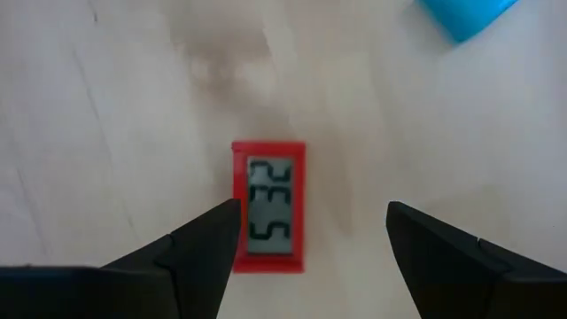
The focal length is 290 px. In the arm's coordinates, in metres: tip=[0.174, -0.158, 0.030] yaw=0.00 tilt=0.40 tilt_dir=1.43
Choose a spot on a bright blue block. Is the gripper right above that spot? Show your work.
Bright blue block: at (465, 16)
Where the gripper would land: (304, 205)
Gap right in the image ≈ 0.075 m
Gap up in the image ≈ 0.088 m
Image right, in the arm's axes = (cos(yaw), sin(yaw)) = (cos(0.00), sin(0.00)) = (1.000, 0.000)
Image up, in the arm's axes = (-sin(yaw), cos(yaw)) = (0.000, 1.000)
Move = gap right * image right + gap up * image up = 0.075 * (1.000, 0.000) + 0.088 * (0.000, 1.000) = (0.075, 0.088) m
Goal = tip + move = (0.174, -0.158) + (0.075, 0.088) = (0.249, -0.070) m
Distance to move = sqrt(0.075^2 + 0.088^2) = 0.116 m
Lined up (within 0.02 m)? 0.116 >= 0.02, so no
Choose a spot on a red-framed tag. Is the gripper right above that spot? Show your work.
Red-framed tag: at (268, 165)
Where the gripper would land: (304, 205)
Gap right in the image ≈ -0.017 m
Gap up in the image ≈ 0.019 m
Image right, in the arm's axes = (cos(yaw), sin(yaw)) = (cos(0.00), sin(0.00)) = (1.000, 0.000)
Image up, in the arm's axes = (-sin(yaw), cos(yaw)) = (0.000, 1.000)
Move = gap right * image right + gap up * image up = -0.017 * (1.000, 0.000) + 0.019 * (0.000, 1.000) = (-0.017, 0.019) m
Goal = tip + move = (0.174, -0.158) + (-0.017, 0.019) = (0.157, -0.139) m
Distance to move = sqrt((-0.017)^2 + 0.019^2) = 0.025 m
Lined up (within 0.02 m)? 0.025 >= 0.02, so no
